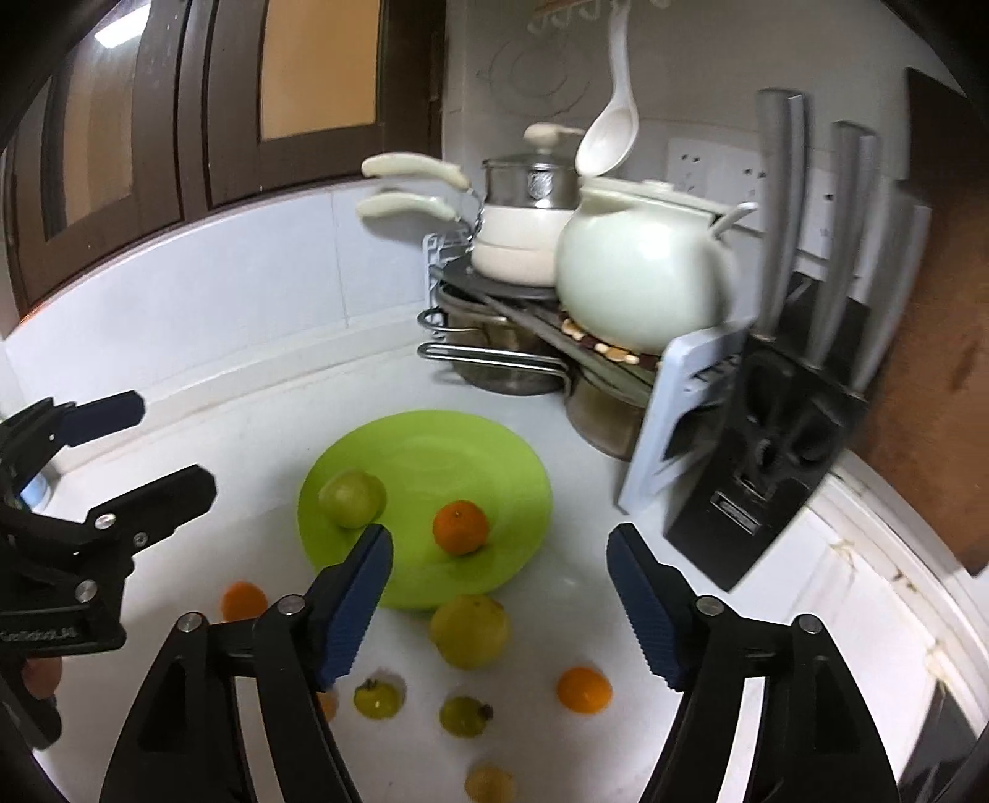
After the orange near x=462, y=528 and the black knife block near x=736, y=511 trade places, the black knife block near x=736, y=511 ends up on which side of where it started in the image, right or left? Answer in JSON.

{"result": "left"}

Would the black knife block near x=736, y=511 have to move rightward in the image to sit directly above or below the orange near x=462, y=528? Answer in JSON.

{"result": "no"}

